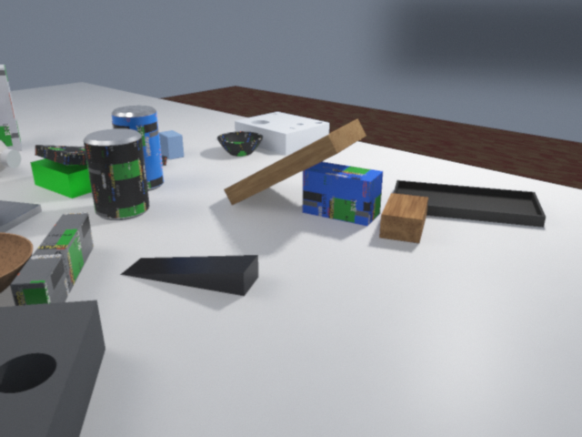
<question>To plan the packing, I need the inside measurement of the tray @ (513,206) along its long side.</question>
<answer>19.2 cm.</answer>
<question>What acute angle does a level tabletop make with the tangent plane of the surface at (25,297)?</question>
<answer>90 degrees.</answer>
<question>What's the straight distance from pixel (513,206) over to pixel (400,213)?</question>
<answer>20.6 cm.</answer>
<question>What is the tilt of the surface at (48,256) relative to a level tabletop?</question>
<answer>0 degrees.</answer>
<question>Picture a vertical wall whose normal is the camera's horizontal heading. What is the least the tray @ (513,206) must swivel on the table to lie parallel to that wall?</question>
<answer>15 degrees.</answer>
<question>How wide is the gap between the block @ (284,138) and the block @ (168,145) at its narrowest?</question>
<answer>13.6 cm.</answer>
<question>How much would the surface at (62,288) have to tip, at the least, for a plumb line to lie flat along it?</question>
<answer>0 degrees.</answer>
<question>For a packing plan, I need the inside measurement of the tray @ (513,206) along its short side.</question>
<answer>8.8 cm.</answer>
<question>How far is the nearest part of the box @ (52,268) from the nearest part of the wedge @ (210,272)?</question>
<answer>4.4 cm.</answer>
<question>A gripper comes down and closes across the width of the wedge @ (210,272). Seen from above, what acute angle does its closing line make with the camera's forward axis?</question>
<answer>18 degrees.</answer>
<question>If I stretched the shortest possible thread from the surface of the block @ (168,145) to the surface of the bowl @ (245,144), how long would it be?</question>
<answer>6.3 cm.</answer>
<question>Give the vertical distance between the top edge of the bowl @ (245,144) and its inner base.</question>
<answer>2.8 cm.</answer>
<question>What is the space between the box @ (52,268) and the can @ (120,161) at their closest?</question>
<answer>7.6 cm.</answer>
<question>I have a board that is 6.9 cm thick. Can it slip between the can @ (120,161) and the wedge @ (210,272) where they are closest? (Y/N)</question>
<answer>Y.</answer>
